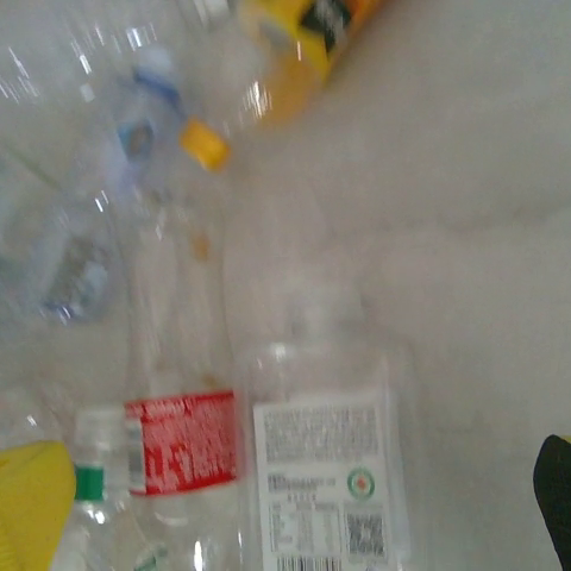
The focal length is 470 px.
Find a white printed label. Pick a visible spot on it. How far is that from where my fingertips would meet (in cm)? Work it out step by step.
Where the fingertips would meet: at (304, 463), depth: about 9.3 cm
White printed label: at (321, 460), depth: about 20.7 cm
Forward = object depth - fingertip depth = 20.7 - 9.3 = 11.4 cm
Right of the fingertips: about 1.0 cm
Down from the fingertips: about 4.2 cm
Distance = sqrt(forward^2 + right^2 + down^2) = sqrt(11.4^2 + 1.0^2 + 4.2^2) = 12.2 cm
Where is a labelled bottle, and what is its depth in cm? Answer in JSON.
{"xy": [332, 488], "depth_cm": 20.3}
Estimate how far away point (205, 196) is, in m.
0.310
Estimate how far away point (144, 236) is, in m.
0.320
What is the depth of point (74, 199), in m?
0.284
